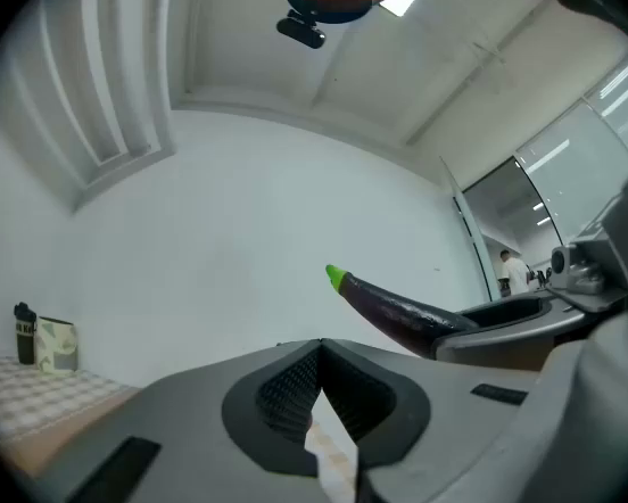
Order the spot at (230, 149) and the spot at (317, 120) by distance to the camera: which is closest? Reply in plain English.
Going with the spot at (230, 149).
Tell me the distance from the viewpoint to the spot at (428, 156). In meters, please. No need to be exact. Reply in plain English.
It's roughly 1.6 m from the lens.
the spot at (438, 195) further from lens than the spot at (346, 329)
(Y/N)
Y.
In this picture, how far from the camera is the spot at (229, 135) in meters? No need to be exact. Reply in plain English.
0.9 m from the camera.
